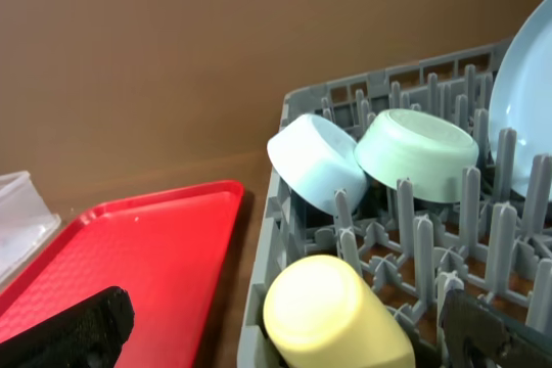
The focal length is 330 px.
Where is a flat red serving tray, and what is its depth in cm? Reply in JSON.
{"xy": [115, 267], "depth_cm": 42.3}
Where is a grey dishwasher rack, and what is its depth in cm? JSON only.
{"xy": [304, 102], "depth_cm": 55.1}
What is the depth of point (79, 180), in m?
0.713
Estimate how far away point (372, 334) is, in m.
0.165
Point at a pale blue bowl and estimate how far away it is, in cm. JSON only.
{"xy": [313, 163], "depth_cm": 30.1}
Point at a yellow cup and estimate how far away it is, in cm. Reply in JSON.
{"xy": [334, 313], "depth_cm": 16.1}
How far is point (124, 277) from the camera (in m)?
0.402
